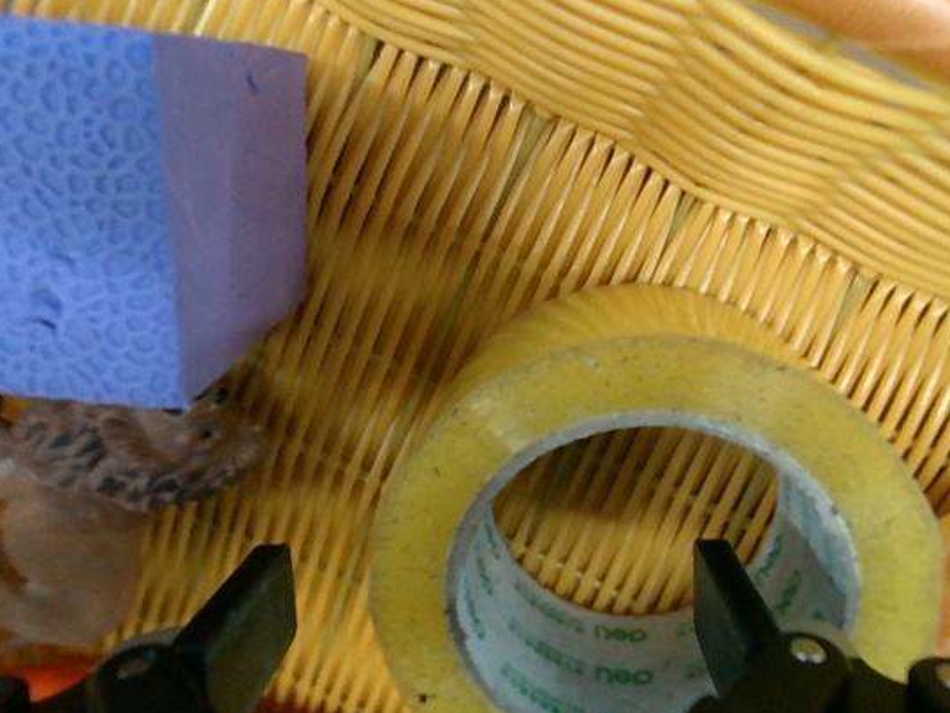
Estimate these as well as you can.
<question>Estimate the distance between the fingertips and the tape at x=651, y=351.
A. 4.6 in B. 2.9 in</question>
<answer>B.</answer>
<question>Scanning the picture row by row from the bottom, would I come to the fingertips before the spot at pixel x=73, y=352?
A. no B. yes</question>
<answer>B.</answer>
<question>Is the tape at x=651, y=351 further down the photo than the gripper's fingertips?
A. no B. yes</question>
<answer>A.</answer>
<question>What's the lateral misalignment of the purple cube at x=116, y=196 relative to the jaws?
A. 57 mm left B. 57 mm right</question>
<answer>A.</answer>
